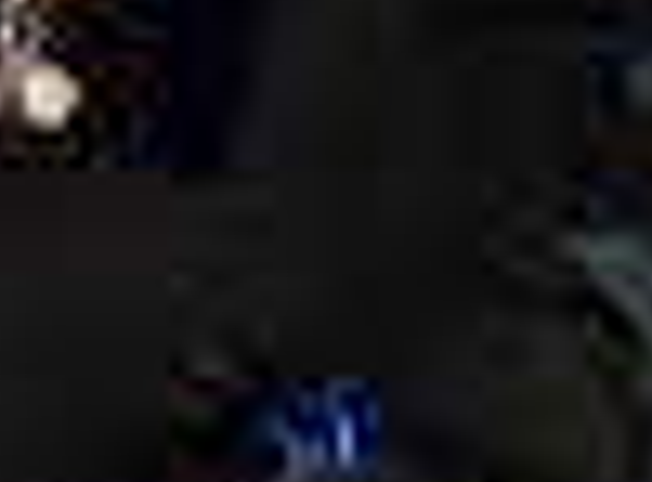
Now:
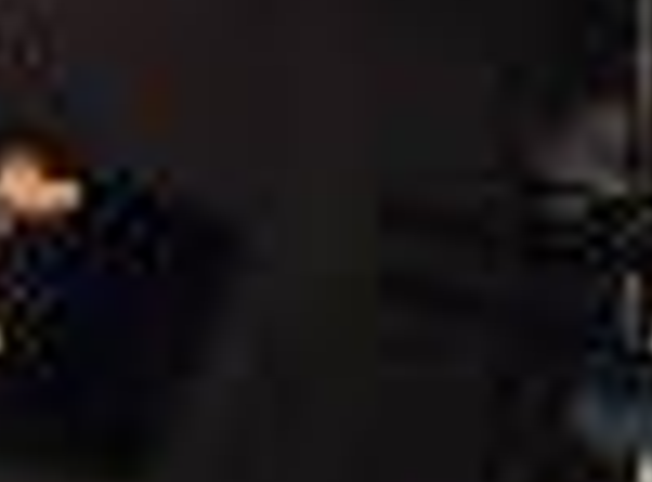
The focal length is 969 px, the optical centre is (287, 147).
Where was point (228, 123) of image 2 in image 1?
out of view
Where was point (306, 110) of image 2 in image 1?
out of view
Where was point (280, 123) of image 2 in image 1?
out of view
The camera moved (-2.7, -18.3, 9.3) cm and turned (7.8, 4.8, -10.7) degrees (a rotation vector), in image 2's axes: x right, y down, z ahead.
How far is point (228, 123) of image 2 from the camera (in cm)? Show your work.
Same point in image 1: out of view, so can't triangulate
Depth ≈ 125.3 cm
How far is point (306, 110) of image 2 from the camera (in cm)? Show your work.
Same point in image 1: out of view, so can't triangulate
Depth ≈ 135.0 cm
